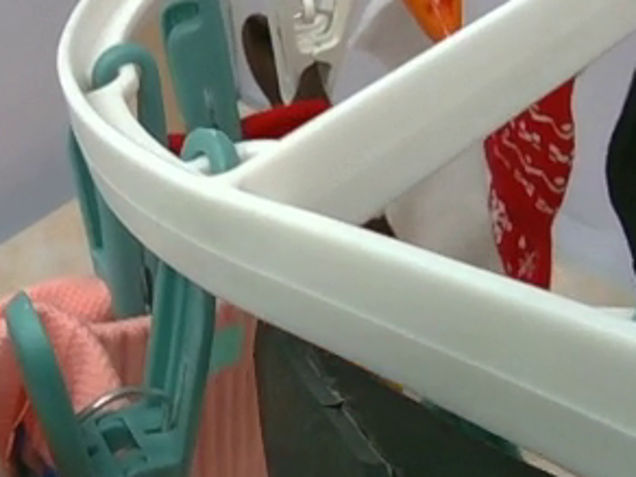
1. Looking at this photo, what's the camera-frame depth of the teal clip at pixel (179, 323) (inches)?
6.0 inches
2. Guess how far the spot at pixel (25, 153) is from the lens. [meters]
0.791 meters
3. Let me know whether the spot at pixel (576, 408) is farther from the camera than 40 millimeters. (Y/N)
Y
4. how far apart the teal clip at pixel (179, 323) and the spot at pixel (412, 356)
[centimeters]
5.3 centimeters
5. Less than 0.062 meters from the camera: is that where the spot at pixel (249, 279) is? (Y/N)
N
